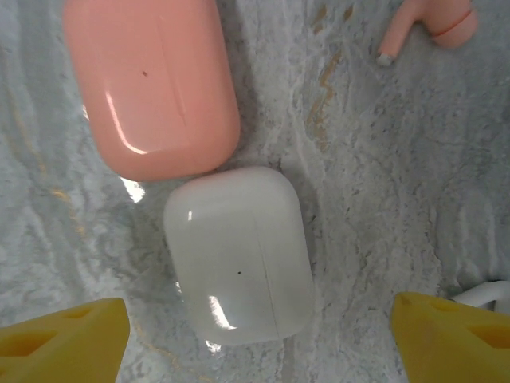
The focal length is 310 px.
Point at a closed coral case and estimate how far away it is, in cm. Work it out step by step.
Pixel: (152, 84)
Edges: (83, 97), (229, 67)
Size in pixels = sqrt((229 - 83)^2 + (97 - 67)^2) = 149 px
True size: about 4.3 cm
Distance from the camera = focal length * true size / size in pixels = 310 * 4.3 / 149 = 8.9 cm
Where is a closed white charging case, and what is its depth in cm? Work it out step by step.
Pixel: (239, 255)
Edges: (224, 172), (253, 342)
Size in pixels = sqrt((253 - 224)^2 + (342 - 172)^2) = 172 px
True size: about 5.7 cm
Distance from the camera = focal length * true size / size in pixels = 310 * 5.7 / 172 = 10.3 cm
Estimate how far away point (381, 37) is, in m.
0.103
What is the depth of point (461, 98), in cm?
10.7
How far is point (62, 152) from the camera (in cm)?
10.7
